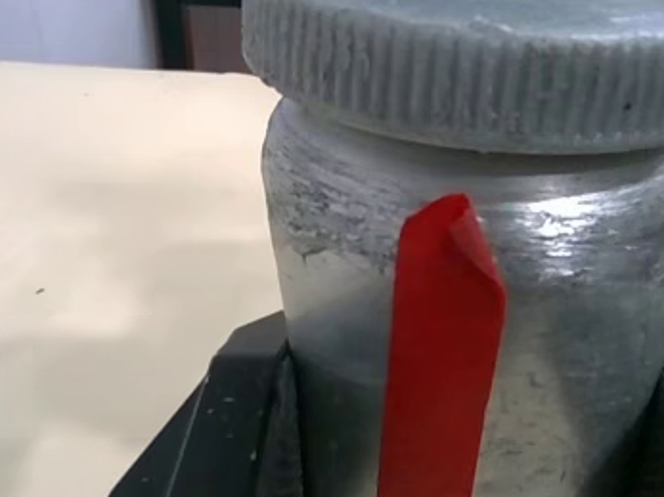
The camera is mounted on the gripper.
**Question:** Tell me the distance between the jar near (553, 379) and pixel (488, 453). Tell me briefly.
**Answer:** Around 0.4 in.

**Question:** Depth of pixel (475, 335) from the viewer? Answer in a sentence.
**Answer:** That's 2.5 in.

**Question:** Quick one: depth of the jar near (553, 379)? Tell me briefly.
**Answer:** Somewhere near 2.5 in.

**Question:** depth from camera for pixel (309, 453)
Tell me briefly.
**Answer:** 3.2 in, roughly.

